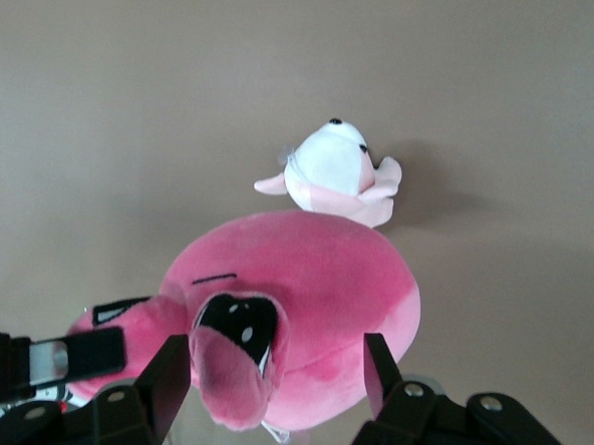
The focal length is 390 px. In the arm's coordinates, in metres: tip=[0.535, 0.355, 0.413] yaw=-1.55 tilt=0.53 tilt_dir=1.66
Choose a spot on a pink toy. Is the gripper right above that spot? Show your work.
Pink toy: at (275, 295)
Where the gripper would land: (287, 337)
Error right in the picture ≈ -0.015 m
Error up in the picture ≈ 0.013 m
Picture right, in the arm's axes = (cos(yaw), sin(yaw)) = (cos(-1.55), sin(-1.55)) = (0.021, -1.000)
Picture up, in the arm's axes = (-sin(yaw), cos(yaw)) = (1.000, 0.021)
Move = error right × picture right + error up × picture up = -0.015 × (0.021, -1.000) + 0.013 × (1.000, 0.021) = (0.013, 0.015) m
Target = tip + move = (0.535, 0.355) + (0.013, 0.015) = (0.548, 0.370) m
Distance to move = √(0.013² + 0.015²) = 0.01985 m
Lined up (within 0.02 m)? 0.01985 < 0.02, so yes
